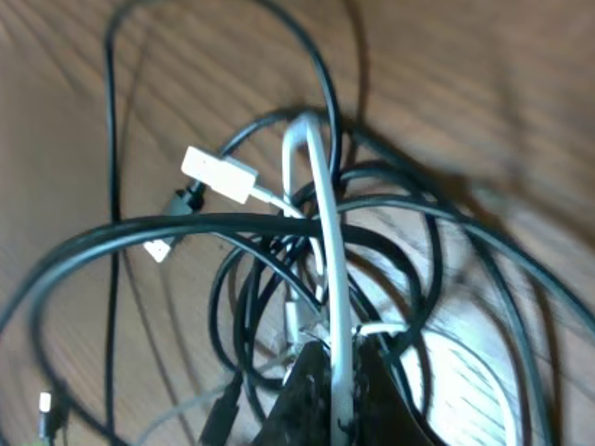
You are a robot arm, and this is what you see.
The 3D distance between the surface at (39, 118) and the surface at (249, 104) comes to 18.0 centimetres.
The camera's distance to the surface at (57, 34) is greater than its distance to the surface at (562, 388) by 14.7 centimetres.
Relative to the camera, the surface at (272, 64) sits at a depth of 20.3 centimetres.
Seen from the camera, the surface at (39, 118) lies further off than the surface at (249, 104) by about 10.4 centimetres.
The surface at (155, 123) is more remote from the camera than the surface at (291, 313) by 4.9 centimetres.
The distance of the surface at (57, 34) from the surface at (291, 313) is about 23.2 centimetres.
